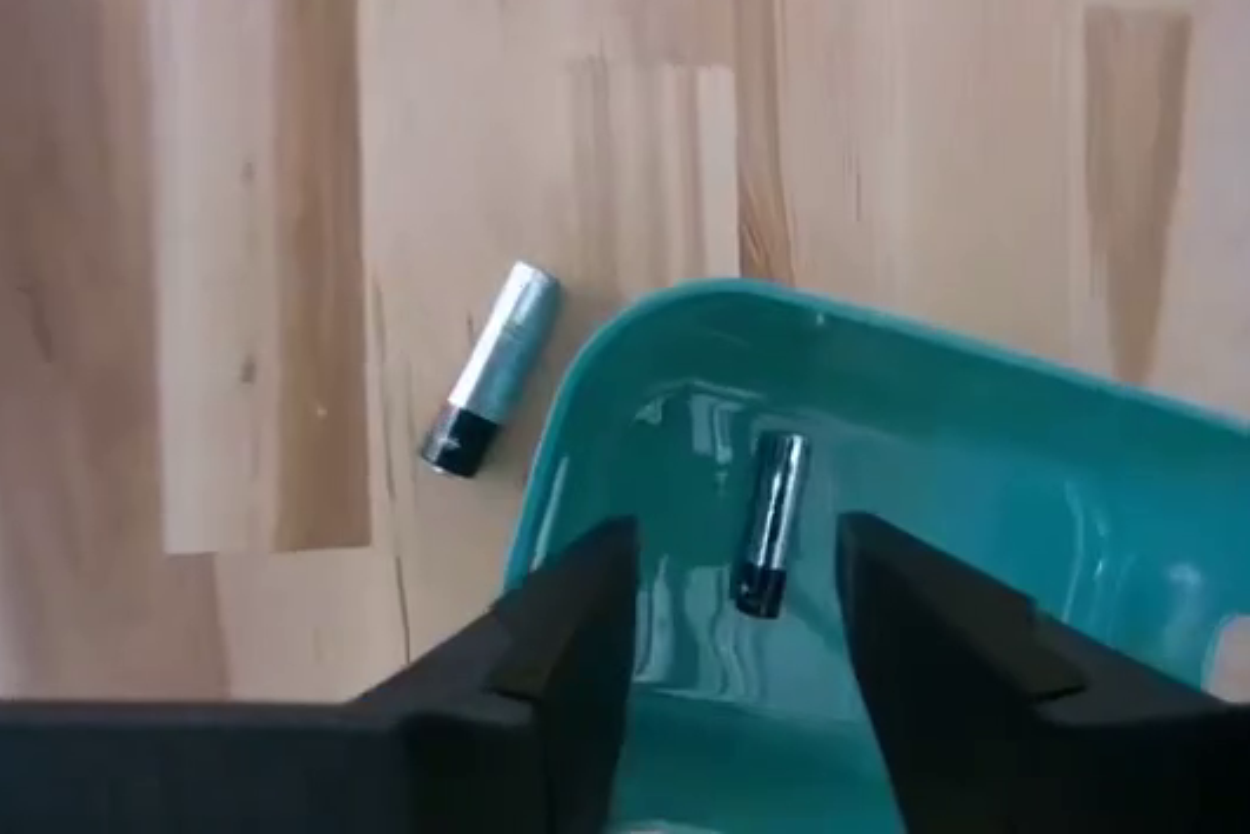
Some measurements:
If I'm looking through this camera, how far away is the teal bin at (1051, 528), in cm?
In camera coordinates, the teal bin at (1051, 528) has a depth of 19.5 centimetres.
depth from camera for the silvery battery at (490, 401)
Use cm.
From the viewpoint of this photo, the silvery battery at (490, 401) is 17.0 centimetres away.
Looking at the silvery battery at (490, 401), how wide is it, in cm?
Width-wise, the silvery battery at (490, 401) comes in at 1.3 centimetres.
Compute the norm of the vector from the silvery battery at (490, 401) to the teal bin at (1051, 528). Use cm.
A string stretched from the silvery battery at (490, 401) to the teal bin at (1051, 528) would measure 14.3 centimetres.
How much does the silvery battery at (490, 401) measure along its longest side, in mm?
The true length of the silvery battery at (490, 401), not its pixel size, is 50 millimetres.
